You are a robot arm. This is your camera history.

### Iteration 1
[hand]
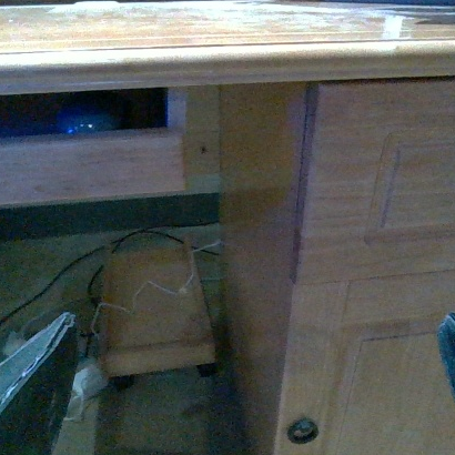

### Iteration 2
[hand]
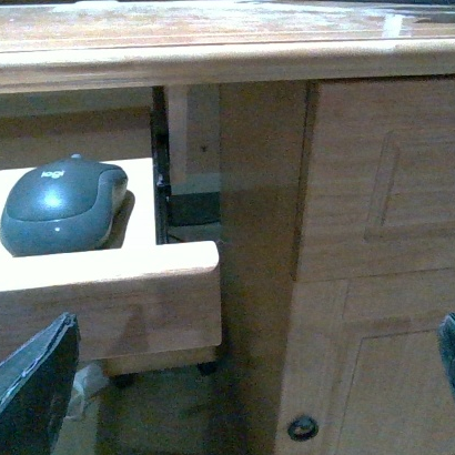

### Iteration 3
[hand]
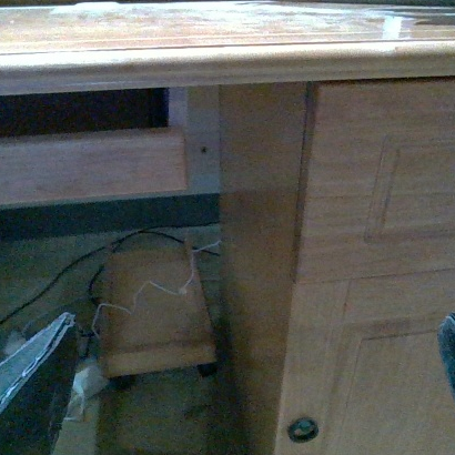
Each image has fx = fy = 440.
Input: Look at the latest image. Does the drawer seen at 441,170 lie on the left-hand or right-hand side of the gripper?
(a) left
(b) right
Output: (b)
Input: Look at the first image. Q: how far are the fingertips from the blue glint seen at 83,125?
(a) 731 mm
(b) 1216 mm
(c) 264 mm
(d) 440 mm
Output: (c)
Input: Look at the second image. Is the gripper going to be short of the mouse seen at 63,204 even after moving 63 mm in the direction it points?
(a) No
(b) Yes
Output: (b)
